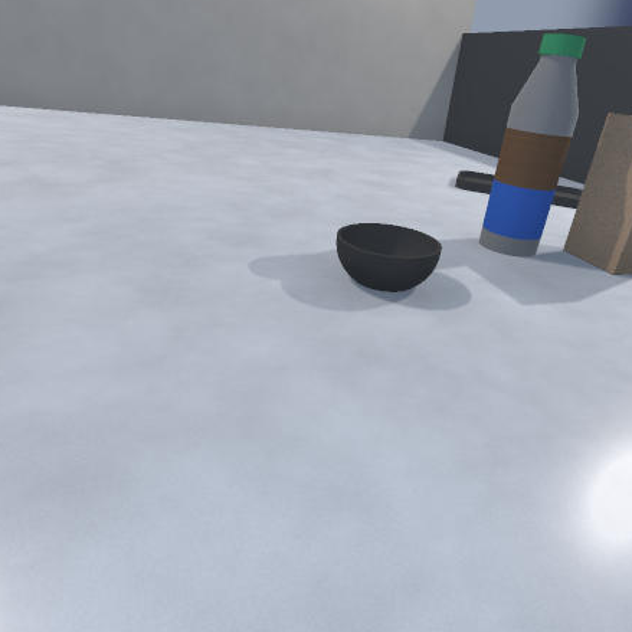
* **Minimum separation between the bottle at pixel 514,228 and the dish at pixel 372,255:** 9.8 cm
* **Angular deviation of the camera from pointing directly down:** 62 degrees
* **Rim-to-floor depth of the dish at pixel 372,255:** 2.6 cm
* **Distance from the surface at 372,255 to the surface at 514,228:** 16.6 cm
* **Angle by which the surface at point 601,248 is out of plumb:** 0 degrees
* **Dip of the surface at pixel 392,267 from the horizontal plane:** 84 degrees
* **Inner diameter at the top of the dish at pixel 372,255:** 6.4 cm
